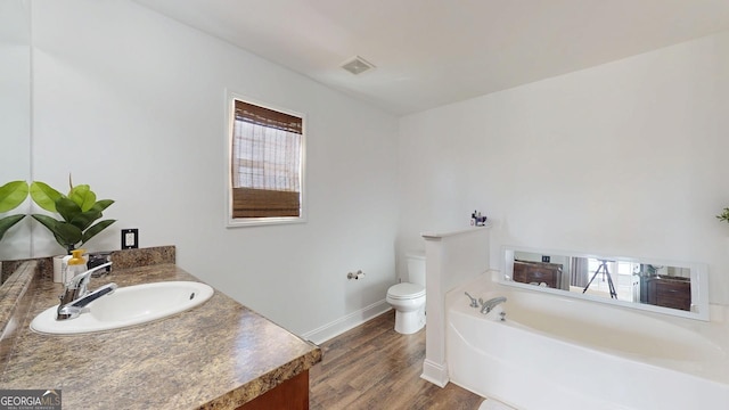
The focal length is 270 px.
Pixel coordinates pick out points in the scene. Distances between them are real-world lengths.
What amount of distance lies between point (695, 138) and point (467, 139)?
63.4 inches

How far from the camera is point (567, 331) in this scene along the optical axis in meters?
2.21

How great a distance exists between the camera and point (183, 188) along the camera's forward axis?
177 cm

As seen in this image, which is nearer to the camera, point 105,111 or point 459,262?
point 105,111

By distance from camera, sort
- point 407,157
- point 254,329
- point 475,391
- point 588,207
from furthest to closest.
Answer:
1. point 407,157
2. point 588,207
3. point 475,391
4. point 254,329

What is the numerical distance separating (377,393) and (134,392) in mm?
1686

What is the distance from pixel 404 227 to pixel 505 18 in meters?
2.33

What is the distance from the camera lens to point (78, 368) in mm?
636

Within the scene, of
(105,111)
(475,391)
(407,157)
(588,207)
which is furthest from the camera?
(407,157)

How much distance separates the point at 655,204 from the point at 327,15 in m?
2.68

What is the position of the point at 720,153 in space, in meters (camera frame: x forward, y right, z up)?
(1.84, 2.39, 0.35)

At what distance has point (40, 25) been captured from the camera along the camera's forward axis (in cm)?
133

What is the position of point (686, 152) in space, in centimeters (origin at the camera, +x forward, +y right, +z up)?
(194, 228, 37)

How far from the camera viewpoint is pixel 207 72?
1.88 meters

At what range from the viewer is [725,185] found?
1.82 m

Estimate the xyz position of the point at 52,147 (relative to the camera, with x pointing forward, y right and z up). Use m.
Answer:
(1.35, -1.54, 0.28)

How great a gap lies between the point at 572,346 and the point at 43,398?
2.09 meters

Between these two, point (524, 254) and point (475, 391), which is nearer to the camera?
point (475, 391)

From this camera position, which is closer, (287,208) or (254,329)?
(254,329)

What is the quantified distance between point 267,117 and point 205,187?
2.42 feet

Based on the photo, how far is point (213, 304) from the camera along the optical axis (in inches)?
41.2

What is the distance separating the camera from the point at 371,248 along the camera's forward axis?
10.3 ft

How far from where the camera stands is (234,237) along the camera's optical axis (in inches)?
79.0
